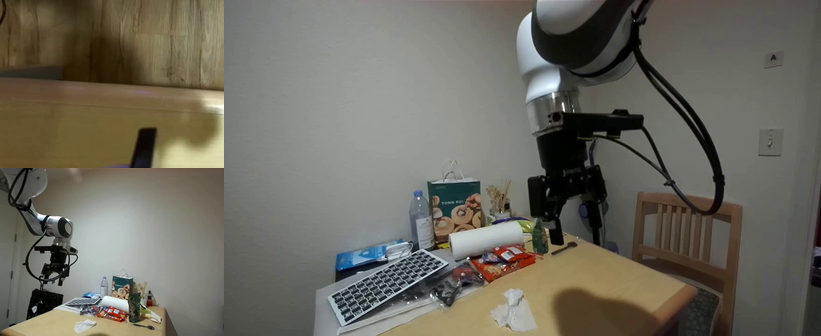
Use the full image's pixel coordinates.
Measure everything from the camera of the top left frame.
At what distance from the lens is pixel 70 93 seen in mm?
489

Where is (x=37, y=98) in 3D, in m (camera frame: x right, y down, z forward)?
(-0.088, 0.018, 0.495)

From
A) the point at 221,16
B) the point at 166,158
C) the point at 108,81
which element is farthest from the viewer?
the point at 108,81

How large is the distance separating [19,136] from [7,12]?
0.873 meters

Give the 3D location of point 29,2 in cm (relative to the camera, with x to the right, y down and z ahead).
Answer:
(-24.7, -25.2, 128.5)

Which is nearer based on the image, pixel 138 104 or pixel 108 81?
pixel 138 104

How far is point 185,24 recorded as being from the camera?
3.914ft

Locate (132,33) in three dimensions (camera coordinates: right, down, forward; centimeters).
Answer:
(6.6, -15.8, 122.9)

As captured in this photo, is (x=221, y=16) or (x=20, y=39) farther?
(x=20, y=39)

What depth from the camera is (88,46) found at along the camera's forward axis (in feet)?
4.129

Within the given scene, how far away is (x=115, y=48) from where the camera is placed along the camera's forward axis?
4.076 ft

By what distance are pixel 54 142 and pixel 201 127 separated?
183 millimetres

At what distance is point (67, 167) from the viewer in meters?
0.492

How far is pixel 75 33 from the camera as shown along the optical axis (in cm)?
126.4

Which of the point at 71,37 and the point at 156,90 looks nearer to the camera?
the point at 156,90

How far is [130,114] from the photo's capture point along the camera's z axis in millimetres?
471

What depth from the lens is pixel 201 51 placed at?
1189mm

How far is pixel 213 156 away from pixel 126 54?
806 mm

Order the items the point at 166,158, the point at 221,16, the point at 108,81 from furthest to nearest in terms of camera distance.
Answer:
the point at 108,81, the point at 221,16, the point at 166,158

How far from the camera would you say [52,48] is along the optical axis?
1.282 metres

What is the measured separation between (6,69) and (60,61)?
346 millimetres

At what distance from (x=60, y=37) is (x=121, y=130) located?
2.762 feet

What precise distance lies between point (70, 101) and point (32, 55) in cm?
84.0
